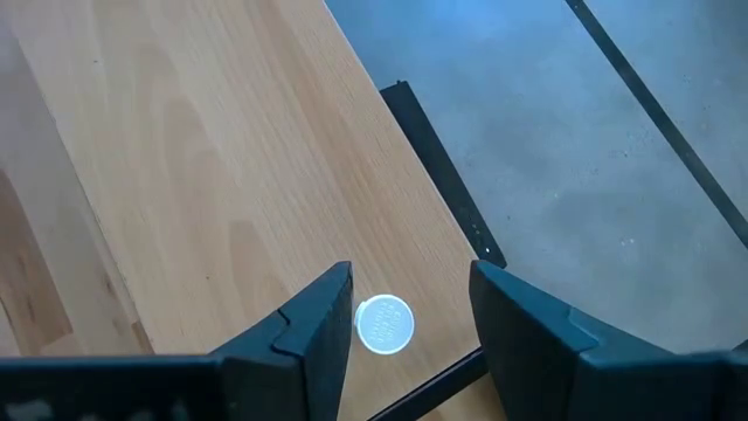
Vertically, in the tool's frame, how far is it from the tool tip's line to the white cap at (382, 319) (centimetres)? 5.0 cm down
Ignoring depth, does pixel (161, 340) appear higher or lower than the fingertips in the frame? lower
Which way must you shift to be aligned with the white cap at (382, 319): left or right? left
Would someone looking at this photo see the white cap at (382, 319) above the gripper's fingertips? no
